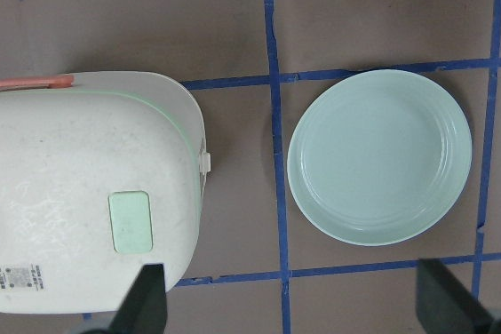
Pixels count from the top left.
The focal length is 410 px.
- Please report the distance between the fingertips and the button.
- Roughly 14.9 cm
